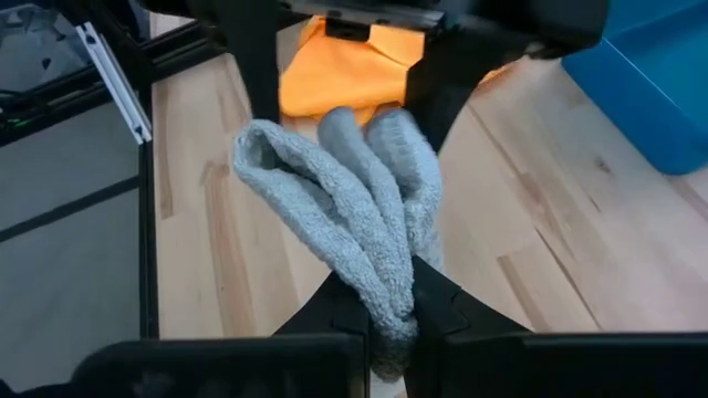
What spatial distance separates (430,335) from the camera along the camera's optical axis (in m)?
0.067

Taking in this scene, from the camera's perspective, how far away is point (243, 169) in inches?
3.98

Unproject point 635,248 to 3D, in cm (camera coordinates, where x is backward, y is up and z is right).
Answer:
(-29.1, -4.3, 23.2)

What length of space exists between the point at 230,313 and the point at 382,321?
30.4cm

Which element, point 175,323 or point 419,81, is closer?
point 419,81

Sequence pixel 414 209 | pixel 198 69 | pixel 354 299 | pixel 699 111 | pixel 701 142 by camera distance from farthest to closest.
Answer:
pixel 198 69 > pixel 699 111 > pixel 701 142 > pixel 414 209 > pixel 354 299

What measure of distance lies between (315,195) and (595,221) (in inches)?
12.04

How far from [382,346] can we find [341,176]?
42 mm

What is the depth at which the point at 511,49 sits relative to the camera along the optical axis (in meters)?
0.135

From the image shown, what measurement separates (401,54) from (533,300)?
29.0 cm

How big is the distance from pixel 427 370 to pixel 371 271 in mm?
23

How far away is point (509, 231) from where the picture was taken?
0.319 meters

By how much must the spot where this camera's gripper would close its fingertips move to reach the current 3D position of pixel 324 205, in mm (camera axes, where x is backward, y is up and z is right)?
(15, 16, -18)

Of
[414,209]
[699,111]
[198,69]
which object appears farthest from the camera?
[198,69]

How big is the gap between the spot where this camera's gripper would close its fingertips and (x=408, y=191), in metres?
0.021

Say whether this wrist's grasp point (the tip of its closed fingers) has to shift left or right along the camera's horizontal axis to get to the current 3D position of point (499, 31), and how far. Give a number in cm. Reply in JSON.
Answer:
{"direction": "right", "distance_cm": 4.8}

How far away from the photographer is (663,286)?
0.276 m

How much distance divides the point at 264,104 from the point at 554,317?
276 millimetres

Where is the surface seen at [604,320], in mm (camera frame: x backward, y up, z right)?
(-274, -96, 195)

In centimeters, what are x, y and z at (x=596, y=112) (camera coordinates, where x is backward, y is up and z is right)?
(-35.3, 8.3, 24.3)

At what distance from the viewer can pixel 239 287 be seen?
0.349 meters

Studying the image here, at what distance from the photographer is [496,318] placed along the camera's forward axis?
0.211ft

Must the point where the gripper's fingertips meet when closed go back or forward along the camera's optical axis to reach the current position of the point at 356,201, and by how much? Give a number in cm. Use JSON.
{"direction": "back", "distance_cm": 1.8}

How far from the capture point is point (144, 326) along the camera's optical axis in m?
0.351

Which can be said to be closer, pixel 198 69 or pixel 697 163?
pixel 697 163

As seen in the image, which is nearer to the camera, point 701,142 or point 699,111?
point 701,142

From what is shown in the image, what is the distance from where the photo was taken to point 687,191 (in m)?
0.302
